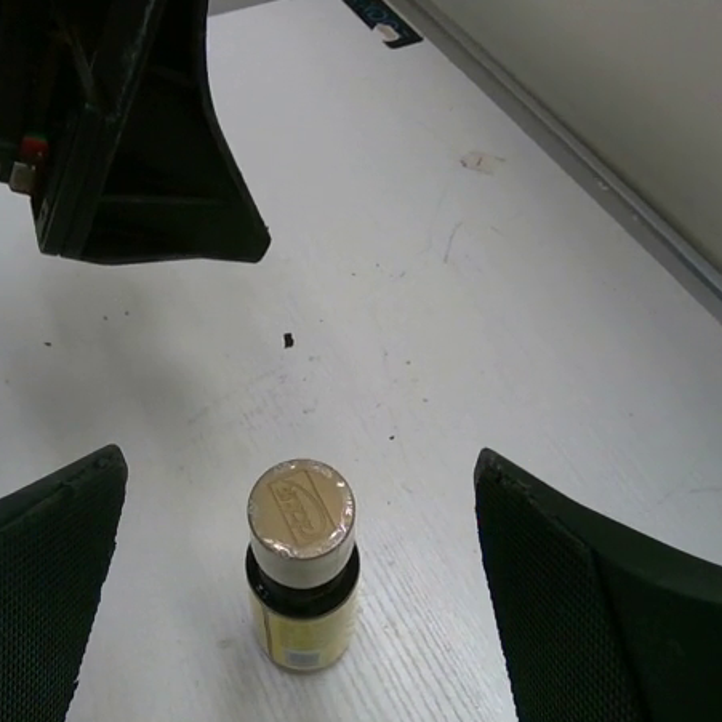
Input: Measure the gap from the fingertips to the tan cap near 300,503.
Output: 17 mm
Input: Straight-line distance, gripper fingertips to the small bottle near 303,553?
Output: 24 mm
